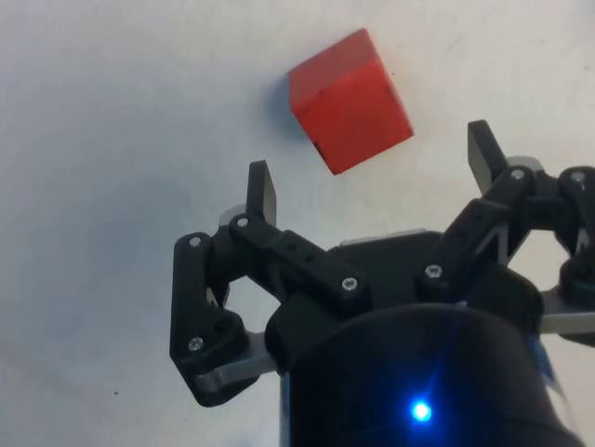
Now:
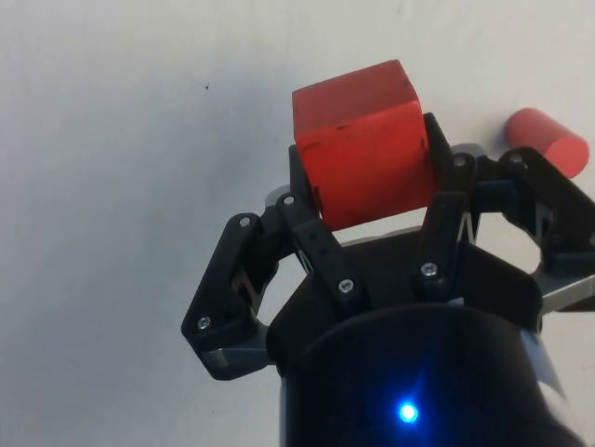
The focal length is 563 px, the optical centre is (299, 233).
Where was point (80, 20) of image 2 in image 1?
out of view
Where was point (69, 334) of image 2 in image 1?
[63, 200]
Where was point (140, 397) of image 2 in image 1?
[147, 280]
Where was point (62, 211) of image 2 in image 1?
[55, 38]
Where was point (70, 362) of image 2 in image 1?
[64, 234]
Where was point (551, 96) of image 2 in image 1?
out of view
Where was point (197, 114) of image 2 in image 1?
out of view
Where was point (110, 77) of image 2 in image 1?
out of view
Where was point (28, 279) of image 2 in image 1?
[12, 127]
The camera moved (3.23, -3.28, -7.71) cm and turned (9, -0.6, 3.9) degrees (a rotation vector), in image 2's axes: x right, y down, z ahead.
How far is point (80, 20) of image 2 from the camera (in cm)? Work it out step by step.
Match in image 1: out of view, so can't triangulate
Estimated depth: about 34.9 cm
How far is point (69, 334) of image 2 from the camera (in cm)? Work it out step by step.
Match in image 1: (63, 200)
Lens distortion: small
With the camera's turn undone = (63, 200) rotated by (-9, 0.6, -3.9) degrees = (70, 305)
Disparity in y = 305 - 334 = -29 px
Pixels from centre = 305 - 233 = 72 px
Depth = (focal length * move down - pixels from centre * move ahead) / disparity = (563 * (-3.28) - 72 * (-7.71)) / (-29) = (-1846.64 - (-555.12)) / (-29) = -1291.52 / (-29) = 44.5 cm
